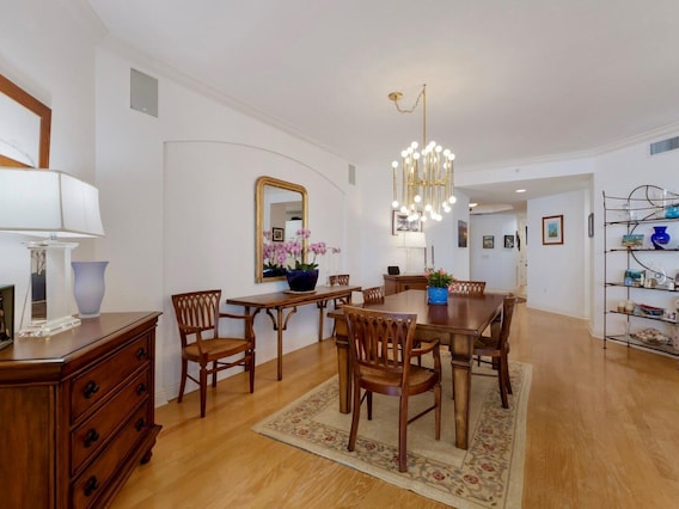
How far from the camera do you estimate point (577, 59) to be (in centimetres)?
258

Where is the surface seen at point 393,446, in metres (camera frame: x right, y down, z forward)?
(0.36, 1.26, 2.19)

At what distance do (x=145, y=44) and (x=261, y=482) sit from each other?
3035 millimetres

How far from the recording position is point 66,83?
2048mm

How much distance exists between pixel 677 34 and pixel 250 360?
4.02 metres

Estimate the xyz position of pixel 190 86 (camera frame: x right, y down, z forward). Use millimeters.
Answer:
(-1329, -1496, 2978)

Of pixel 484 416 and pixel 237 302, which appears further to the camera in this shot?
pixel 237 302

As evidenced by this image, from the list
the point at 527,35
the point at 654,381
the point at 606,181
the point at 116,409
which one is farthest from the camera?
the point at 606,181

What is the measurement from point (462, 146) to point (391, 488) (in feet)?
14.0

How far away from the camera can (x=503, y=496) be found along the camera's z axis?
1.71 metres

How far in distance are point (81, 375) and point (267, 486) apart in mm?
1123

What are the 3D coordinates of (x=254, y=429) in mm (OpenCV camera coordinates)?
(-607, 1243, 2368)

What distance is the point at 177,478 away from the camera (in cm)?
186

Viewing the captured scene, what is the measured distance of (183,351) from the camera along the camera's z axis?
107 inches

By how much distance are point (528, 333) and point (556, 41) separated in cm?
411

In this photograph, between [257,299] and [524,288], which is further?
[524,288]

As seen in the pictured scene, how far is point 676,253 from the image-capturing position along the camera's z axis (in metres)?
4.06

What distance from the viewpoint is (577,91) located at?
310cm

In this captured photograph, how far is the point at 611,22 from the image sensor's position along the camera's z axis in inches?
85.4

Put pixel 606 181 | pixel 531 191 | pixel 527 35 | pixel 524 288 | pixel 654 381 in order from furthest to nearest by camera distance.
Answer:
pixel 524 288, pixel 531 191, pixel 606 181, pixel 654 381, pixel 527 35

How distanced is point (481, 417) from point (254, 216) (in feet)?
9.30

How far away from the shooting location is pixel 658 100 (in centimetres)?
333

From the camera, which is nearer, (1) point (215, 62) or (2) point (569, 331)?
(1) point (215, 62)
